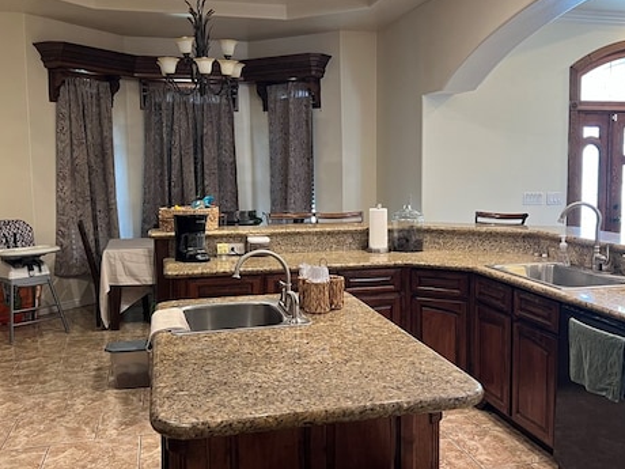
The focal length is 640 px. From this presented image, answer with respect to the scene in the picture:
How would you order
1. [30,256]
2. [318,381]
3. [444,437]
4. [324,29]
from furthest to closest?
[324,29]
[30,256]
[444,437]
[318,381]

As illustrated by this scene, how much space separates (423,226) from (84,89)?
3895 millimetres

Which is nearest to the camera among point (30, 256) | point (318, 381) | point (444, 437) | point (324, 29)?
point (318, 381)

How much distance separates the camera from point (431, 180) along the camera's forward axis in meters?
5.54

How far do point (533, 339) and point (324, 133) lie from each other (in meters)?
4.08

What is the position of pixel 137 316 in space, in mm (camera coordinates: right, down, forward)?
(-1686, 790, 6288)

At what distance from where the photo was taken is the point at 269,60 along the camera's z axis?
684 centimetres

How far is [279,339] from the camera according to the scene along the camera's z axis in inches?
85.4

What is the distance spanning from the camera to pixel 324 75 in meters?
6.67

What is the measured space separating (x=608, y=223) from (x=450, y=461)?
13.0 ft

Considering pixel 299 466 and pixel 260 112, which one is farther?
pixel 260 112

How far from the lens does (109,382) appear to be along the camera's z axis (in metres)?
4.35

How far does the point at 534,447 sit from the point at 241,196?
4.78 meters

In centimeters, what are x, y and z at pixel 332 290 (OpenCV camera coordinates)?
(8, 22, 255)

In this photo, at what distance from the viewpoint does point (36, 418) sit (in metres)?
3.79

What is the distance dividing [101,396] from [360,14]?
155 inches

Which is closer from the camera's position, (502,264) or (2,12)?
(502,264)

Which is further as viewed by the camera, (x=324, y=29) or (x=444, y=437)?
(x=324, y=29)

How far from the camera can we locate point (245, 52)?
23.6 feet

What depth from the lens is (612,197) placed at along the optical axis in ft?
20.0

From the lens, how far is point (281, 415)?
152 cm

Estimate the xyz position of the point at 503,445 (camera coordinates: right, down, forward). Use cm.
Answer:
(100, 110, 330)

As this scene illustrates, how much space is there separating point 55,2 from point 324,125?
275 centimetres
